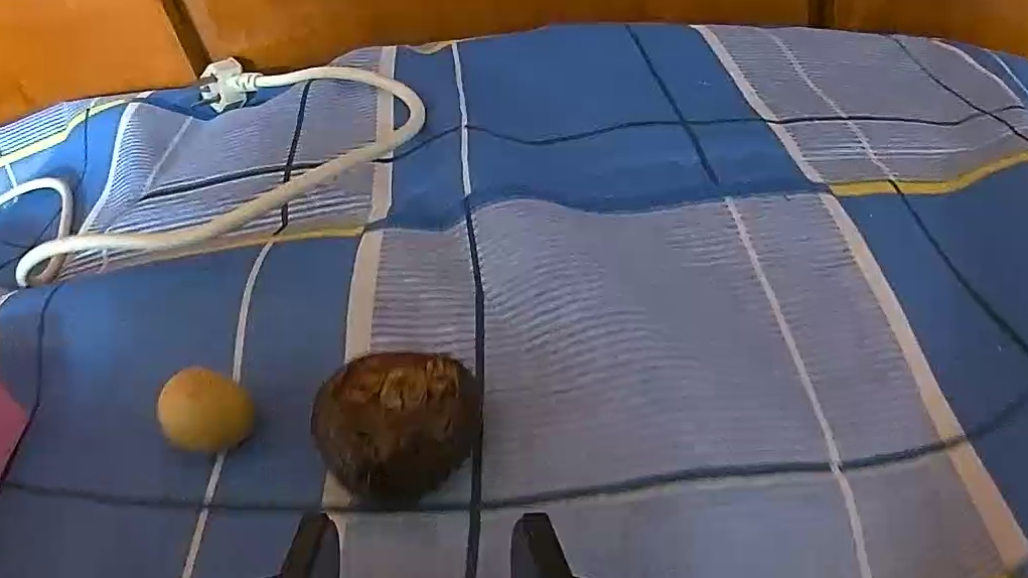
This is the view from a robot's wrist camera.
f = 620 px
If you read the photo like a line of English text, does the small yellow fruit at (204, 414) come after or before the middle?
before
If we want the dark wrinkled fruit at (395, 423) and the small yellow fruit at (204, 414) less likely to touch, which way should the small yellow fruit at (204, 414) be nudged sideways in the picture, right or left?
left
